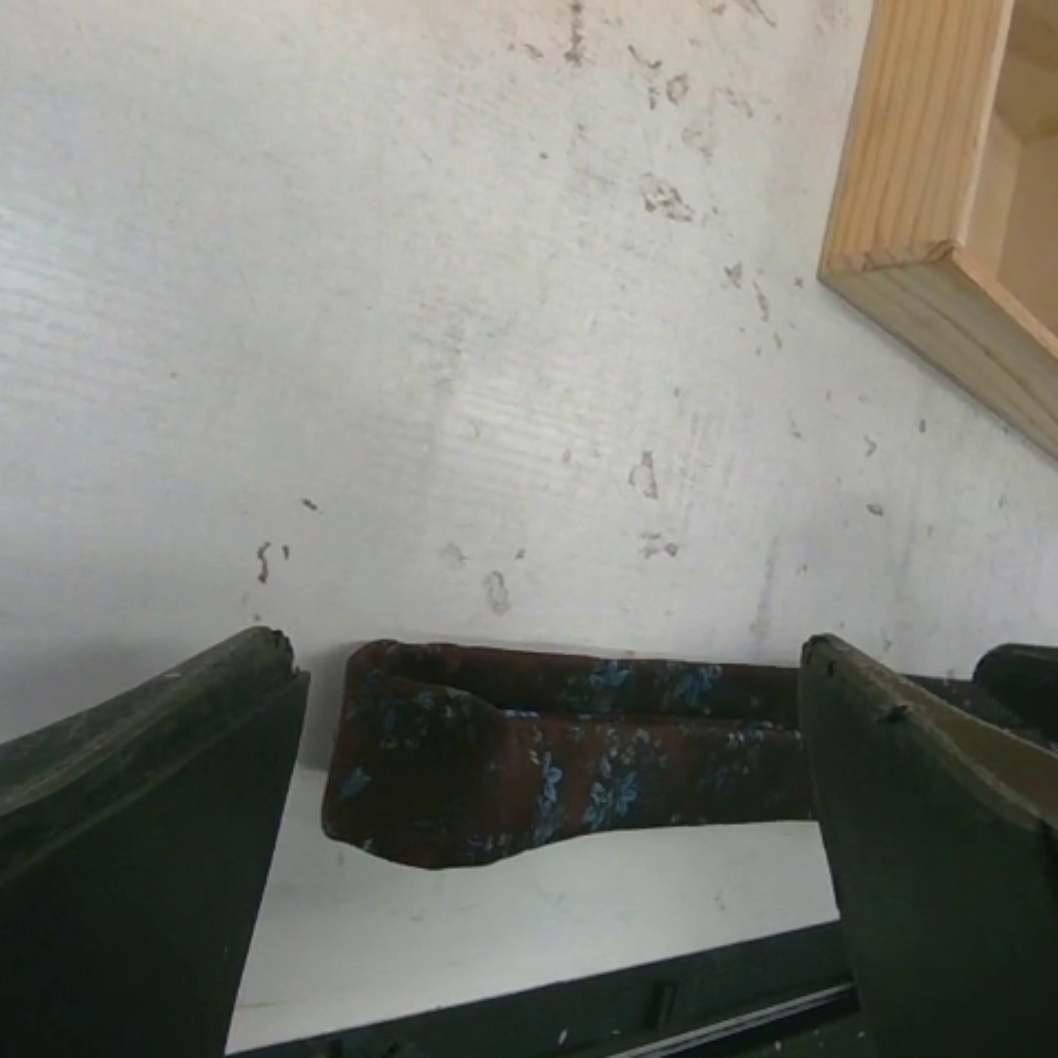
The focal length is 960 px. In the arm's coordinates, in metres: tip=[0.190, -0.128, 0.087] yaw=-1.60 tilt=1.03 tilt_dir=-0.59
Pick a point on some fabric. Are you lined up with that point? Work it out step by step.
Fabric: at (514, 750)
Spot straight below the gripper: (308, 594)
Error right in the picture ≈ 0.030 m
Error up in the picture ≈ -0.033 m
Picture right, in the arm's axes = (cos(yaw), sin(yaw)) = (cos(-1.60), sin(-1.60)) = (-0.029, -1.000)
Picture up, in the arm's axes = (-sin(yaw), cos(yaw)) = (1.000, -0.029)
Move = error right · picture right + error up · picture up = 0.030 · (-0.029, -1.000) + (-0.033) · (1.000, -0.029) = (-0.034, -0.029) m
Target = tip + move = (0.190, -0.128) + (-0.034, -0.029) = (0.156, -0.157) m
Length of the move = √((-0.034)² + (-0.029)²) = 0.045 m
Lined up (within 0.02 m)? 0.045 ≥ 0.02, so no
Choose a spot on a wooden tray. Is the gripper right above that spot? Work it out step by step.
Wooden tray: at (1026, 247)
Spot straight below the gripper: (308, 594)
Error right in the picture ≈ 0.305 m
Error up in the picture ≈ 0.119 m
Picture right, in the arm's axes = (cos(yaw), sin(yaw)) = (cos(-1.60), sin(-1.60)) = (-0.029, -1.000)
Picture up, in the arm's axes = (-sin(yaw), cos(yaw)) = (1.000, -0.029)
Move = error right · picture right + error up · picture up = 0.305 · (-0.029, -1.000) + 0.119 · (1.000, -0.029) = (0.110, -0.308) m
Target = tip + move = (0.190, -0.128) + (0.110, -0.308) = (0.300, -0.436) m
Length of the move = √(0.110² + (-0.308)²) = 0.327 m
Lined up (within 0.02 m)? 0.327 ≥ 0.02, so no
